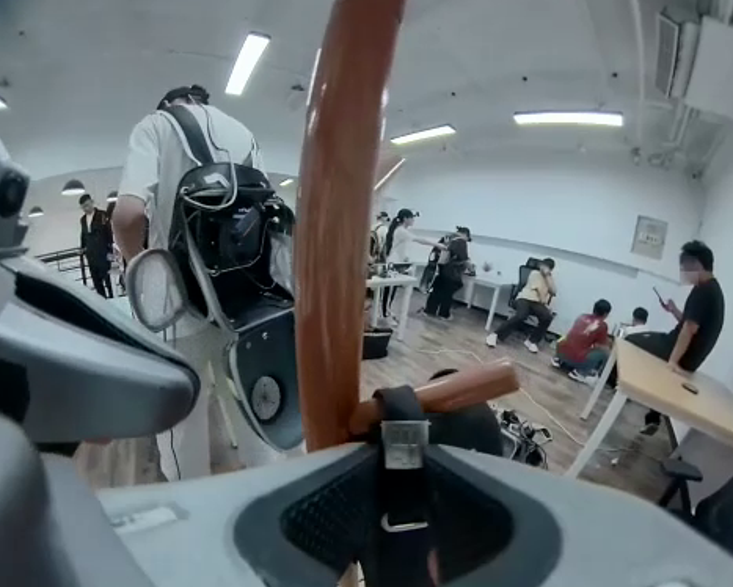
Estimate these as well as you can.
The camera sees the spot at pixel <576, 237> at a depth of 9.4 ft.
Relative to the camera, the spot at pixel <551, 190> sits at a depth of 10.1 ft.
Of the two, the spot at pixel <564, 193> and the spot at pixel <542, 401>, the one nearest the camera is the spot at pixel <542, 401>.
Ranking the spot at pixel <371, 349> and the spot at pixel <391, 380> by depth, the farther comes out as the spot at pixel <371, 349>.
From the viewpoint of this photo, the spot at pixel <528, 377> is 6.7 ft away.
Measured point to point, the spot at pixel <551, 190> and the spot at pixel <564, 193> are 0.7 ft apart.
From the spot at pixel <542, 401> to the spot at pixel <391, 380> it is 4.7 ft.
